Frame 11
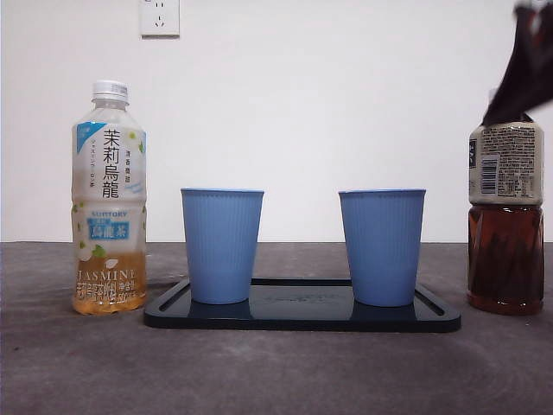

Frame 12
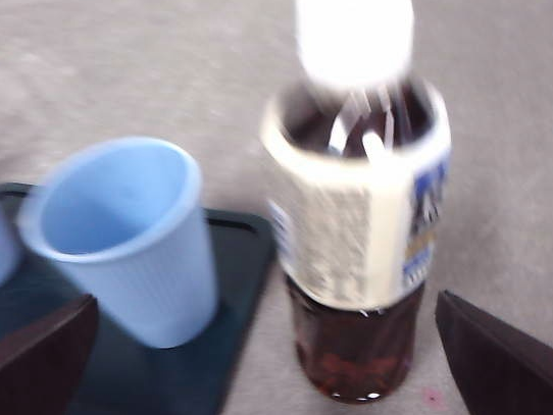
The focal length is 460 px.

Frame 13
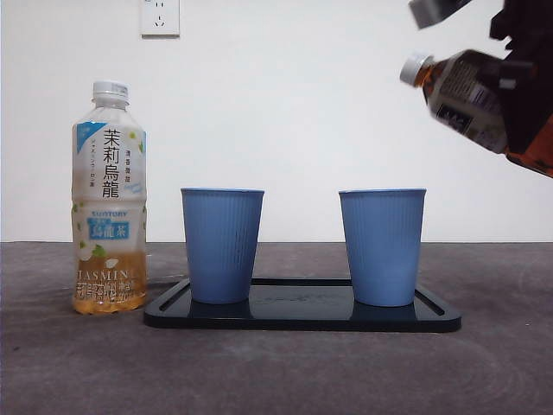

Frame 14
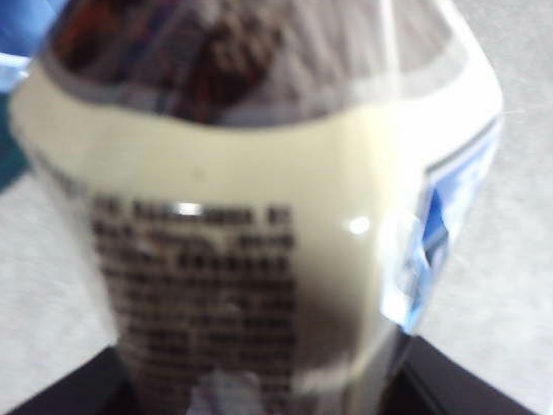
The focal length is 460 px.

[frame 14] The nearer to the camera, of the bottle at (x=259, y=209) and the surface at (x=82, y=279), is the bottle at (x=259, y=209).
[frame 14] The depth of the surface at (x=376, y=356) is 0.08 meters.
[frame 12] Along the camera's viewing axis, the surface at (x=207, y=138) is 0.42 meters out.
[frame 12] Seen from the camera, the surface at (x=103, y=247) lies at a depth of 0.27 meters.
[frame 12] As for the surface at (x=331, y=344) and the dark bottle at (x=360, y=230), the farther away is the surface at (x=331, y=344).
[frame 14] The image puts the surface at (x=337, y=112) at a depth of 0.14 meters.
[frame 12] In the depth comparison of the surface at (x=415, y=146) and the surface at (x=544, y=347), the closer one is the surface at (x=544, y=347).
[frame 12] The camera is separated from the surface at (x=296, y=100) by 0.14 meters.
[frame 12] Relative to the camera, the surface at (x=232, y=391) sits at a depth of 0.26 meters.
